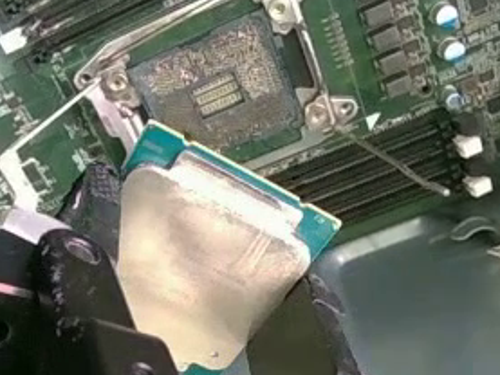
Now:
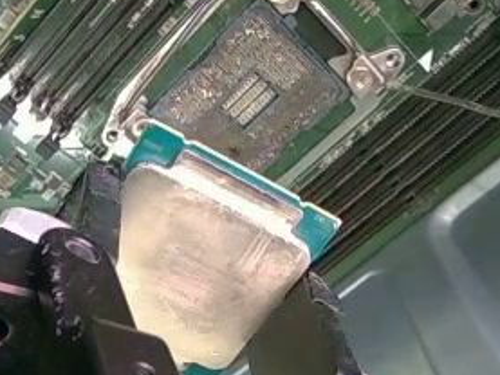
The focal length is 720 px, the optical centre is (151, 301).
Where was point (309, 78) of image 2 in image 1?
[274, 96]
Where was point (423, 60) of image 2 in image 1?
[369, 119]
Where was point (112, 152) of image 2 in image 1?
[83, 96]
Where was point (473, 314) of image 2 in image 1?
hidden
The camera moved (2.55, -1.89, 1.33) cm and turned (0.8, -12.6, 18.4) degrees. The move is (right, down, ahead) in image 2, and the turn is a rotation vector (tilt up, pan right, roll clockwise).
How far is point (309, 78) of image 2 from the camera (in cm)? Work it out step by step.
Match in image 1: (274, 96)
Lens distortion: small
Corrected for the turn = (274, 96) rotated by (-0.8, 12.6, -18.4) degrees = (367, 40)
Shift in x = 367 - 309 = 58 px
Pixels from centre = 367 - 151 = 216 px
Depth = (focal length · move right - pixels from centre · move ahead) / shift = (720 · 2.55 - 216 · 1.33) / 58 = (1836 - 287.28) / 58 = 1548.72 / 58 = 26.7 cm
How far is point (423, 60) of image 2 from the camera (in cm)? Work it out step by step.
Match in image 1: (369, 119)
Lens distortion: small
Corrected for the turn = (369, 119) rotated by (-0.8, 12.6, -18.4) degrees = (477, 23)
Shift in x = 477 - 423 = 54 px
Pixels from centre = 477 - 151 = 326 px
Depth = (focal length · move right - pixels from centre · move ahead) / shift = (720 · 2.55 - 326 · 1.33) / 54 = (1836 - 433.58) / 54 = 1402.42 / 54 = 26.0 cm
